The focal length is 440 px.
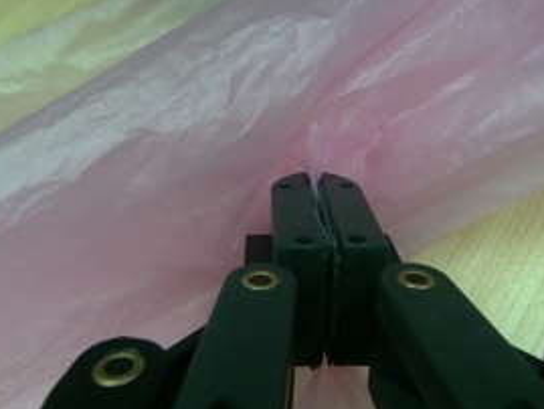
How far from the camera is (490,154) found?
10.1 centimetres

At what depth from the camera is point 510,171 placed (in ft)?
0.329

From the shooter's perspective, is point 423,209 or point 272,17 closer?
point 423,209

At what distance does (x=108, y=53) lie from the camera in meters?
0.150

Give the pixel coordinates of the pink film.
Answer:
(152, 167)

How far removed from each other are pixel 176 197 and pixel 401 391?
2.73 inches

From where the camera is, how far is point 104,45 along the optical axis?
0.152 meters

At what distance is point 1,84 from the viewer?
5.95 inches

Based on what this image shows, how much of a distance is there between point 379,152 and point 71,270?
0.082m

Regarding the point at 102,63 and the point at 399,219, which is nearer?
the point at 399,219

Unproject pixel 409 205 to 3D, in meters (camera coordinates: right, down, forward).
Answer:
(0.031, 0.000, 0.100)

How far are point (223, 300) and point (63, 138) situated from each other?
76 millimetres

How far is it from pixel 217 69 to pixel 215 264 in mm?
56

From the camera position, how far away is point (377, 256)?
0.259ft

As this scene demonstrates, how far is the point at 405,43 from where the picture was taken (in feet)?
0.409

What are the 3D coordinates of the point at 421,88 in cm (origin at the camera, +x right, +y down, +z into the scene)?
(4.0, -3.1, 11.6)

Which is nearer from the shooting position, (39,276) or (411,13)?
(39,276)

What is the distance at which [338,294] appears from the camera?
0.265 ft
